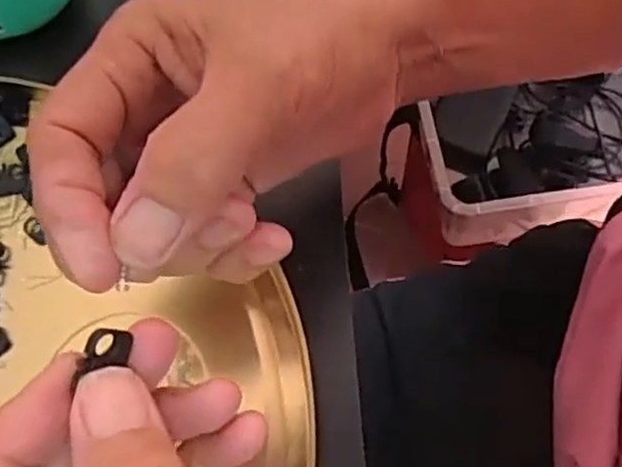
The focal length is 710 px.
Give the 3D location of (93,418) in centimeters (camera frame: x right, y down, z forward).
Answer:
(-4.9, 4.1, 16.3)

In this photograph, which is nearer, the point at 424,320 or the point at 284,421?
the point at 284,421

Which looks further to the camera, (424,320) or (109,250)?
(424,320)

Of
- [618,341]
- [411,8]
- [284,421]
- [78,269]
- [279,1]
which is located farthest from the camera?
[618,341]

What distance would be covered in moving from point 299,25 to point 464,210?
40.3 centimetres

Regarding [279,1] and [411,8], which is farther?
[411,8]

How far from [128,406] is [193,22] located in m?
0.102

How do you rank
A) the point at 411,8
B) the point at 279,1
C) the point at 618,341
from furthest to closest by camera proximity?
1. the point at 618,341
2. the point at 411,8
3. the point at 279,1

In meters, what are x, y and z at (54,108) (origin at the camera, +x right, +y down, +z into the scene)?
(-0.067, -0.033, 0.184)

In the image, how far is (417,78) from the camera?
24.4 cm

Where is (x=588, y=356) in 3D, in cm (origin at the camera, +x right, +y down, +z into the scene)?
(13.5, 6.0, 34.8)

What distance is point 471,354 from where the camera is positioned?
423 millimetres

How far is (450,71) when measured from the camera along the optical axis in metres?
0.257

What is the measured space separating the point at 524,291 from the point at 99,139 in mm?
318

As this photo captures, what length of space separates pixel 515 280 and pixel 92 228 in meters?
0.334

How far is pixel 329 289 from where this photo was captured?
333mm

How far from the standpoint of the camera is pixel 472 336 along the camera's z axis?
42.3 centimetres

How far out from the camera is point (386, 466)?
1.420 feet

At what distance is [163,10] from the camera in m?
0.194

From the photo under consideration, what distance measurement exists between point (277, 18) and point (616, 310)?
9.85 inches

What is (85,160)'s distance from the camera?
0.183m

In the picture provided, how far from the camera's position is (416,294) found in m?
0.452

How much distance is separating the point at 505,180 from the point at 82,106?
22.92 inches
